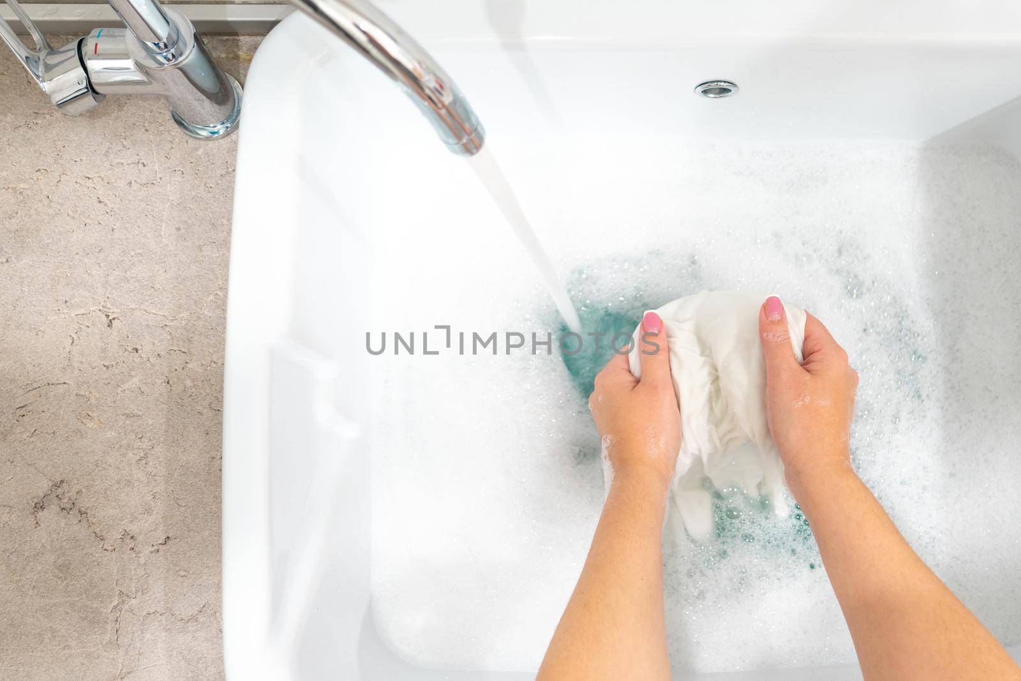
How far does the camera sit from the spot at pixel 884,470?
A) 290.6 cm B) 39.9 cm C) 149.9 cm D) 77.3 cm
D
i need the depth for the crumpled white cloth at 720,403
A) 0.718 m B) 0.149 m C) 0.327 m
A
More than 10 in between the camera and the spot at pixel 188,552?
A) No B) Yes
B
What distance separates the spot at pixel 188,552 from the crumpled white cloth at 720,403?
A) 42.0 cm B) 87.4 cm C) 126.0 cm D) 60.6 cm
A
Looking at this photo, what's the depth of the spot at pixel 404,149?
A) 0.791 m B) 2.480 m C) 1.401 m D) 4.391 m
A
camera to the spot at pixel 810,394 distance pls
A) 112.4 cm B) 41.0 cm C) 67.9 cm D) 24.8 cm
C
